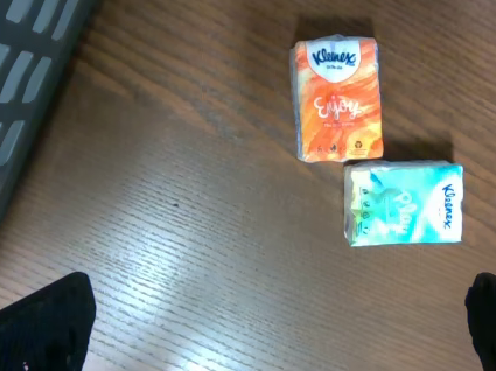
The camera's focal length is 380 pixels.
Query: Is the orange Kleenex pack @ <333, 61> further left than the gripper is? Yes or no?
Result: No
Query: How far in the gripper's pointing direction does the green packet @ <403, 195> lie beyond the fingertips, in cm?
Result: I'd say 13.3 cm.
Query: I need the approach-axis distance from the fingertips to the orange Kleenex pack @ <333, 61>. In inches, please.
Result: 6.4 in or so.
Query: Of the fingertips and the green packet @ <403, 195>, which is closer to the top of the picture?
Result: The green packet @ <403, 195> is closer to the top edge than the fingertips.
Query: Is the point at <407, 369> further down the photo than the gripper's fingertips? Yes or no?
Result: Yes.
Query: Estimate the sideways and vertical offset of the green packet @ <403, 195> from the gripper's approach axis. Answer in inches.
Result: It's 3.1 in right and 2.0 in down.
